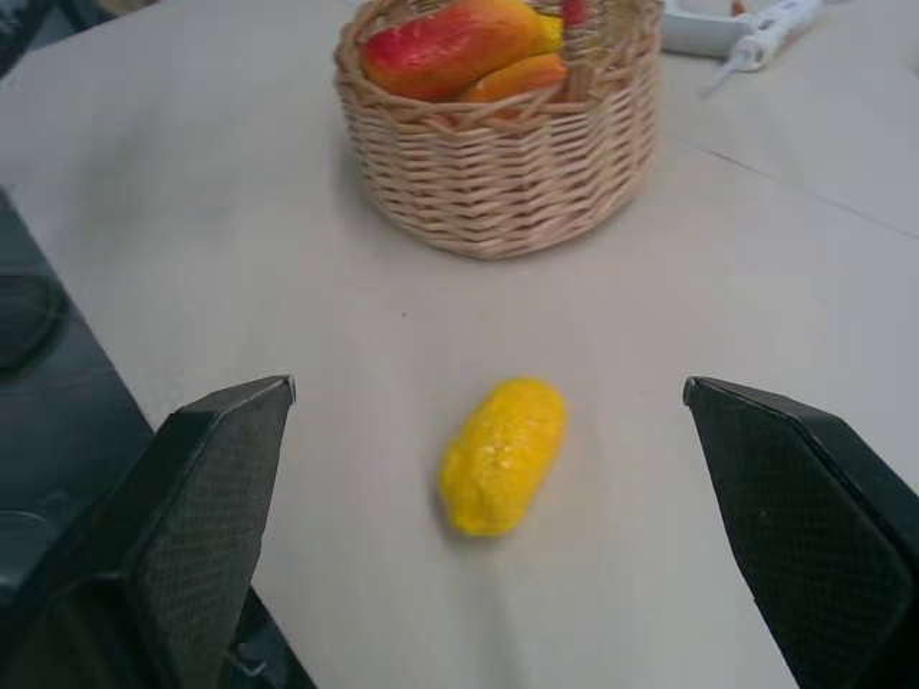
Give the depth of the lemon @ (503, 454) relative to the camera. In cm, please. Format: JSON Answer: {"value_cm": 23.1}
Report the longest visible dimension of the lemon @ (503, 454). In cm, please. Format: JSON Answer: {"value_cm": 7.5}
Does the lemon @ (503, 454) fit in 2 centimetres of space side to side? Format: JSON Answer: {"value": false}
